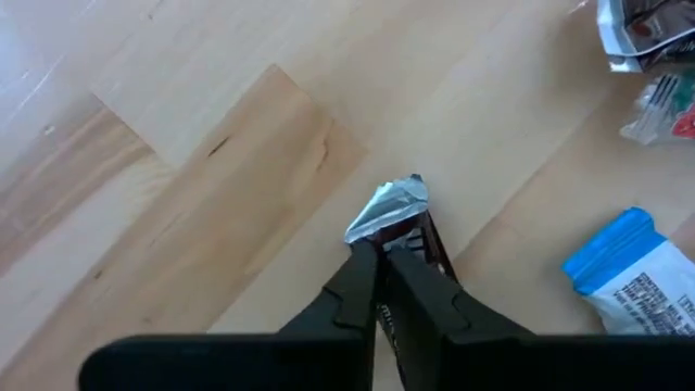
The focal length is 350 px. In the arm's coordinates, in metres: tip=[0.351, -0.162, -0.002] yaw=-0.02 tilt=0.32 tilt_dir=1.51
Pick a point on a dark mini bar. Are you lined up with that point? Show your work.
Dark mini bar: pixel (404, 217)
Where the gripper would land: (381, 256)
Offset right in the picture ≈ 0.007 m
Offset up in the picture ≈ 0.013 m
Picture right, in the arm's axes = (cos(yaw), sin(yaw)) = (cos(-0.02), sin(-0.02)) = (1.000, -0.020)
Picture up, in the arm's axes = (-sin(yaw), cos(yaw)) = (0.020, 1.000)
Move = offset right · picture right + offset up · picture up = 0.007 · (1.000, -0.020) + 0.013 · (0.020, 1.000) = (0.007, 0.013) m
Target = tip + move = (0.351, -0.162) + (0.007, 0.013) = (0.358, -0.149) m
Length of the move = √(0.007² + 0.013²) = 0.015 m
Lined up (within 0.02 m)? 0.015 < 0.02, so yes
